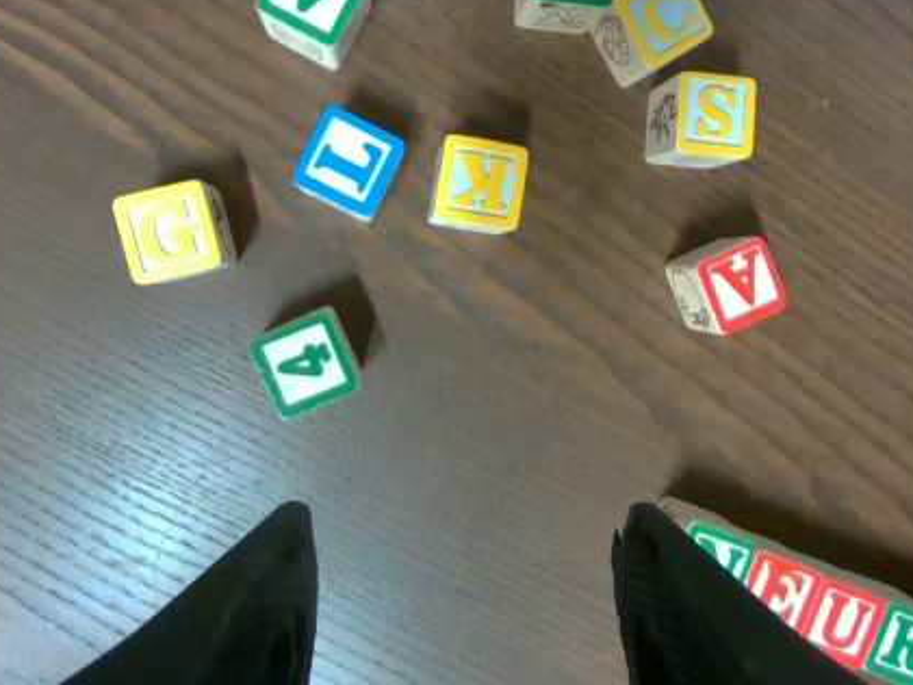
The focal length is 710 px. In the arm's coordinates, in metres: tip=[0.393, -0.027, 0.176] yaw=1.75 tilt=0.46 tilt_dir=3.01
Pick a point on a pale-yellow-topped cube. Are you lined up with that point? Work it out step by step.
Pale-yellow-topped cube: pixel (174, 222)
Spot straight below the gripper: (385, 373)
Gap right in the picture ≈ -0.072 m
Gap up in the picture ≈ 0.055 m
Picture right, in the arm's axes = (cos(yaw), sin(yaw)) = (cos(1.75), sin(1.75)) = (-0.178, 0.984)
Picture up, in the arm's axes = (-sin(yaw), cos(yaw)) = (-0.984, -0.178)
Move = gap right * picture right + gap up * picture up = -0.072 * (-0.178, 0.984) + 0.055 * (-0.984, -0.178) = (-0.041, -0.081) m
Goal = tip + move = (0.393, -0.027) + (-0.041, -0.081) = (0.352, -0.108) m
Length of the move = sqrt((-0.041)^2 + (-0.081)^2) = 0.091 m
Lined up (within 0.02 m)? 0.091 >= 0.02, so no
